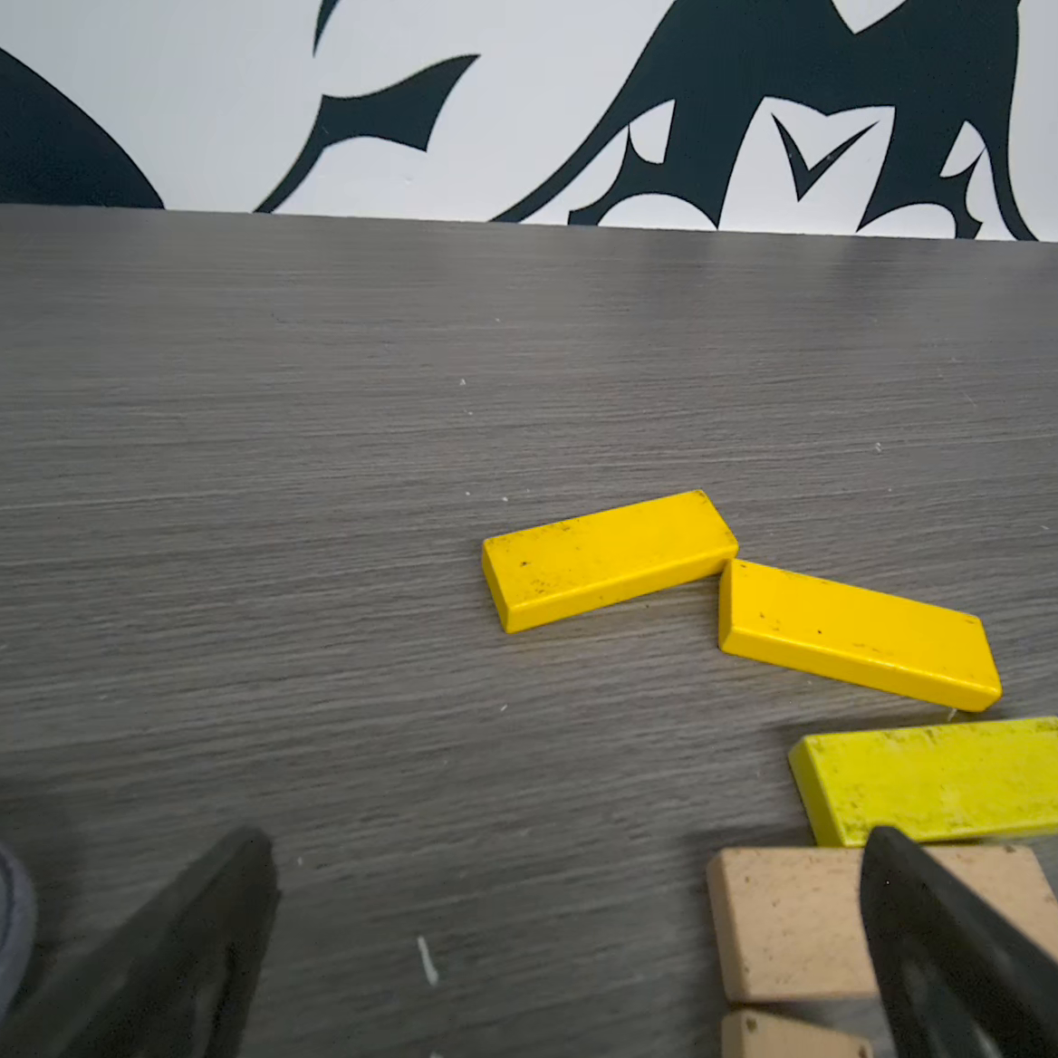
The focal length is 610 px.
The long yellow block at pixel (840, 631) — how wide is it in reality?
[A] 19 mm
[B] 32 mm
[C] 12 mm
B
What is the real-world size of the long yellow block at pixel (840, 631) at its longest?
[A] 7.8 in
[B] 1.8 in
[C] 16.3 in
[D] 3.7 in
D
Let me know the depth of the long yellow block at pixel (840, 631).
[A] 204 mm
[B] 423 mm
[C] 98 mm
A
